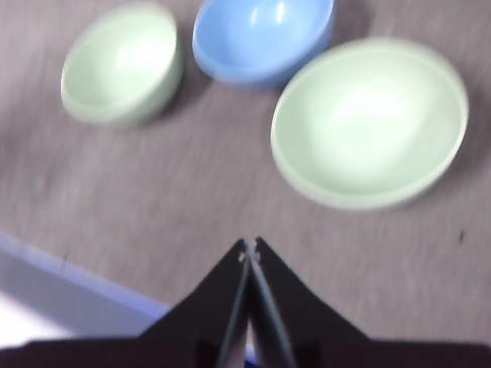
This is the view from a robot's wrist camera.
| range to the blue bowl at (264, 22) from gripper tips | 38 cm |
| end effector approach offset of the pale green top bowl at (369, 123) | 25 cm |
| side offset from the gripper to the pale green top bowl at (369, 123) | right by 10 cm |
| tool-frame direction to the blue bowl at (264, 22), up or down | up |
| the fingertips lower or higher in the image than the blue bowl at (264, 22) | lower |
